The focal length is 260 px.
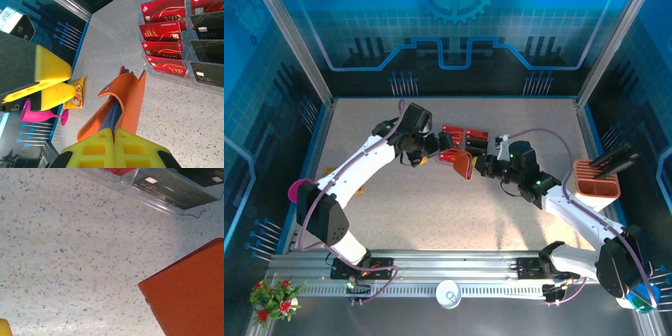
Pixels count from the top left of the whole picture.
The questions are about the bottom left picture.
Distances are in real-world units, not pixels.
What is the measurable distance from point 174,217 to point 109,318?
14.6 cm

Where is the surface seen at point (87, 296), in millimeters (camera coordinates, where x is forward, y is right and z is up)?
(295, -27, -49)

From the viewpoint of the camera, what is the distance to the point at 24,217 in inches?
9.78

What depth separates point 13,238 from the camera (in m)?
0.249

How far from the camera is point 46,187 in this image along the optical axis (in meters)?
0.250

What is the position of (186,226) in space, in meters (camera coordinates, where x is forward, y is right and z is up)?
(0.332, 0.097, 0.033)

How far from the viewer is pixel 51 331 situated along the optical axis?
28.7 centimetres

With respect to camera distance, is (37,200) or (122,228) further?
(122,228)

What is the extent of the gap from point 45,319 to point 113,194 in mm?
150

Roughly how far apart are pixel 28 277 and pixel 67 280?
0.039 m

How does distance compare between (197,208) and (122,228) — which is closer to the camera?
(122,228)

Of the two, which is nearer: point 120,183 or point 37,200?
point 37,200

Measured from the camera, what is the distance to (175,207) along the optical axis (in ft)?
1.035

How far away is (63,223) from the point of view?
265mm

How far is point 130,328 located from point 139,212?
0.481ft

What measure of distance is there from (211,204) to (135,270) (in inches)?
5.57

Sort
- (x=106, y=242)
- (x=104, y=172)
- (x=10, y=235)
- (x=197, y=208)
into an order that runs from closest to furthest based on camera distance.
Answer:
(x=10, y=235), (x=104, y=172), (x=106, y=242), (x=197, y=208)

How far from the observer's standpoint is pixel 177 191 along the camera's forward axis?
0.276 m

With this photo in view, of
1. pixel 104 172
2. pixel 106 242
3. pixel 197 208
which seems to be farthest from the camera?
pixel 197 208

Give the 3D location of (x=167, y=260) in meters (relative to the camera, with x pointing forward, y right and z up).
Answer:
(0.332, 0.072, -0.010)

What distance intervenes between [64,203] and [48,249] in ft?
0.157

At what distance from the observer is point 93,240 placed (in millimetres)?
283

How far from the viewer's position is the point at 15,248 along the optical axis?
25.2cm
